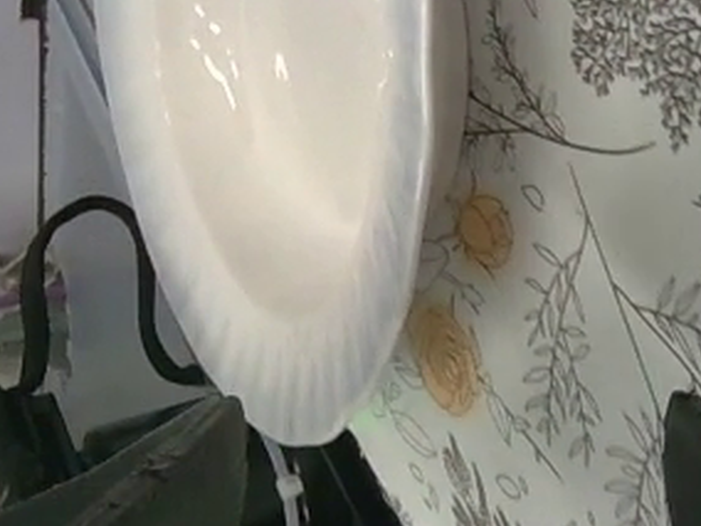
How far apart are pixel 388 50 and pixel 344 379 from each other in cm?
7.0

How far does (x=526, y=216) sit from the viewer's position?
0.20 metres

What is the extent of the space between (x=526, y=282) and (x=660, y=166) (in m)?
0.05

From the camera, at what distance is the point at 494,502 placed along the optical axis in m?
0.23

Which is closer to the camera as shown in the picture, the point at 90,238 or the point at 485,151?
the point at 485,151

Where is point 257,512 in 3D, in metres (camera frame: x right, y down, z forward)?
(-0.028, 0.076, 0.300)

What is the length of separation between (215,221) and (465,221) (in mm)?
82

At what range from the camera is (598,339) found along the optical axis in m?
0.18

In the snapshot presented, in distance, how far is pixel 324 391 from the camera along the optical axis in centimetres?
21.1

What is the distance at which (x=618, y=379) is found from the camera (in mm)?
181

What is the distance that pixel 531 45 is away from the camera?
0.19m

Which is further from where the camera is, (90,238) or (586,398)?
(90,238)

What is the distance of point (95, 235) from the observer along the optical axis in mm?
533

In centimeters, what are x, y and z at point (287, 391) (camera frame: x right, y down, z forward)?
(-1.4, 3.0, 23.1)

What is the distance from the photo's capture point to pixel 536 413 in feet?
0.68

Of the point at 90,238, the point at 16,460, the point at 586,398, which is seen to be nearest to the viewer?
the point at 586,398

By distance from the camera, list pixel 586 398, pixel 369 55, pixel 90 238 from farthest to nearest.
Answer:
pixel 90 238
pixel 369 55
pixel 586 398

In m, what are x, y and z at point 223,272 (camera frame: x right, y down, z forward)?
(-0.033, 0.003, 0.264)

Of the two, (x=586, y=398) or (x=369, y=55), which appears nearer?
(x=586, y=398)

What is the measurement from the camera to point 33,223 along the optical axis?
2.132 feet

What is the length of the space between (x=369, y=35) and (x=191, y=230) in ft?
0.28

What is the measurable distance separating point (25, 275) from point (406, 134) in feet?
0.65

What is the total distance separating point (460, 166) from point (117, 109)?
0.442ft
